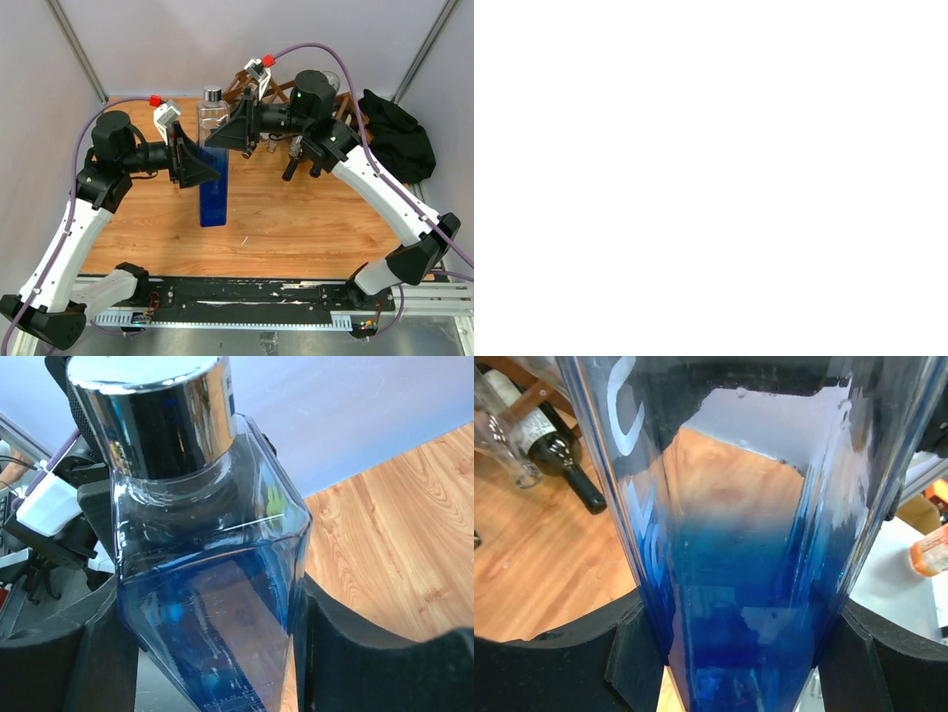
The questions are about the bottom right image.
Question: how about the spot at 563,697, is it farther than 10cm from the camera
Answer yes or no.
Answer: No.

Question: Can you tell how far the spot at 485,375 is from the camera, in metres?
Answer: About 0.471m.

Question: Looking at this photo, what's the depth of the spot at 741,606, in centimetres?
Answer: About 9.2cm.

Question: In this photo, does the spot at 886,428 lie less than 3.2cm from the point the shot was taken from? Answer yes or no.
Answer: No.

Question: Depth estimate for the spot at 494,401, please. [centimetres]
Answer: About 40.6cm.

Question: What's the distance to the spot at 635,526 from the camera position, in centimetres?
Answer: About 8.0cm.

